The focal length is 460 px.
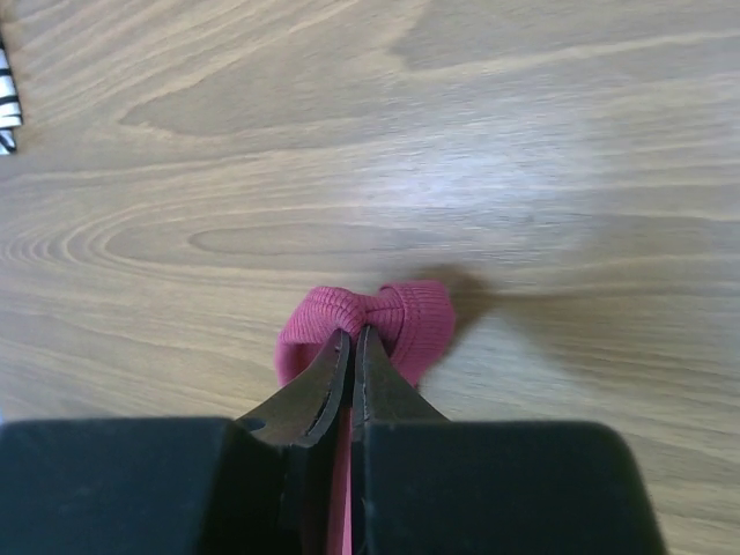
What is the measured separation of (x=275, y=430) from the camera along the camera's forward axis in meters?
0.07

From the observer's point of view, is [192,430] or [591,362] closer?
[192,430]

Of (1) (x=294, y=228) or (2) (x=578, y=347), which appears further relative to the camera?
(1) (x=294, y=228)

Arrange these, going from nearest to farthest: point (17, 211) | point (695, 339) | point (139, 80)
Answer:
point (695, 339), point (139, 80), point (17, 211)

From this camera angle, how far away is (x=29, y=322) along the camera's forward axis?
0.41 m

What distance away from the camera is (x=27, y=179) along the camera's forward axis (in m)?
0.35

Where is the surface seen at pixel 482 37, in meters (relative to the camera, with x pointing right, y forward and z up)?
(0.037, 0.153, 0.082)

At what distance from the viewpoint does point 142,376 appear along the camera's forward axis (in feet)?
1.05

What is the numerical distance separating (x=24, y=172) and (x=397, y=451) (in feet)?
1.42

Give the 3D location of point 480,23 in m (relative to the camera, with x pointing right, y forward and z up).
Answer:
(0.036, 0.152, 0.086)

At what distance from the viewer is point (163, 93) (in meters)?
0.25

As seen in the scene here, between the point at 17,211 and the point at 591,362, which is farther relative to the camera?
the point at 17,211

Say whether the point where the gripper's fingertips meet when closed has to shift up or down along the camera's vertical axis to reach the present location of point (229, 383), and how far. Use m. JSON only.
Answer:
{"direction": "down", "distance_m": 0.041}

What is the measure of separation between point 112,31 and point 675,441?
1.097 ft

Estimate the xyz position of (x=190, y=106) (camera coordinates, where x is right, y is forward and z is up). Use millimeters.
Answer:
(-95, 237, 91)

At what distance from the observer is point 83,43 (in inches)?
10.90

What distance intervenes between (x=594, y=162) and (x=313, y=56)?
0.394 feet

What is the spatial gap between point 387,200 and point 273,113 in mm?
71

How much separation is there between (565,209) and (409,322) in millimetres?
64

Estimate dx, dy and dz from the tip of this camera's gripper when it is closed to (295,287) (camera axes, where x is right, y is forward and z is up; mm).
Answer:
(-32, 74, 16)

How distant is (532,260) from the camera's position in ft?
0.52

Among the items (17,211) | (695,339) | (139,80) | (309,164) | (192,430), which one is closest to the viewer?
(192,430)

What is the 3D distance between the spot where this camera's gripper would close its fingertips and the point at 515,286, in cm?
6.1

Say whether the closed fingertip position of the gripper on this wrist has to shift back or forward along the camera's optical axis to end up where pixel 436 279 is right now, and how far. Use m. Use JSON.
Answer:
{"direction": "forward", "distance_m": 0.032}

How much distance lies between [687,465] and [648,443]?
0.040ft

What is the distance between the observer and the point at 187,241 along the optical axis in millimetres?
261

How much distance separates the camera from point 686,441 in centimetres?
14.4
